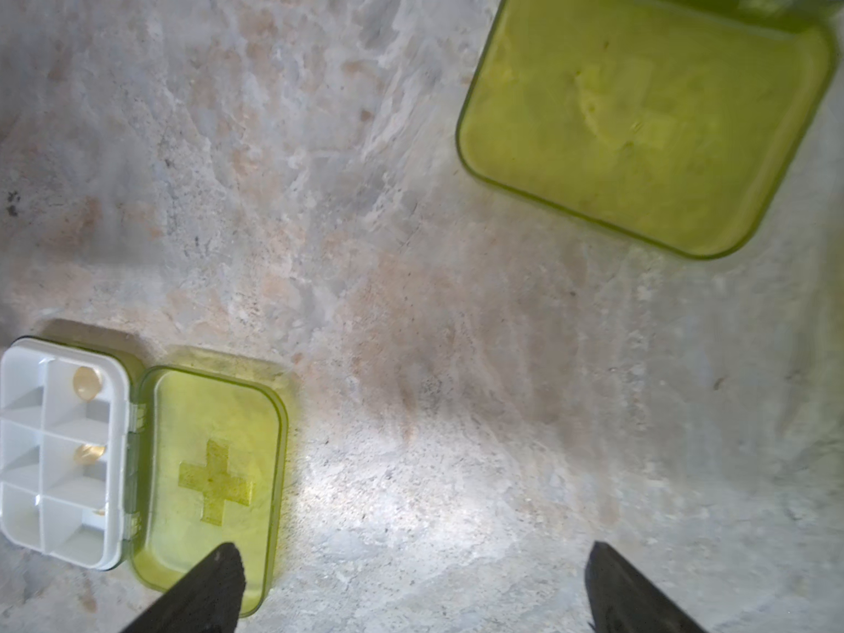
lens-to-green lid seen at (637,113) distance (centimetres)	12.6
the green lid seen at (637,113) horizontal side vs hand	right
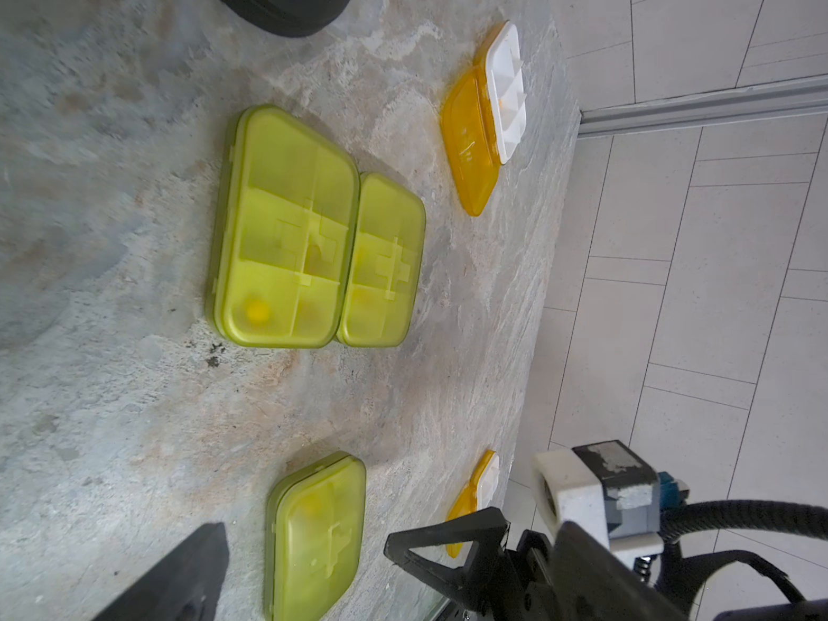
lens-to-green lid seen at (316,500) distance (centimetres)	21.6
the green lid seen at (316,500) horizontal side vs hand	left
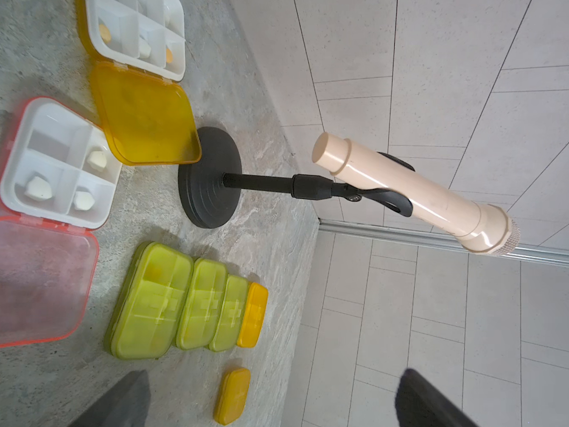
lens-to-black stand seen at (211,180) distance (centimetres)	32.0
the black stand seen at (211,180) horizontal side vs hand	left
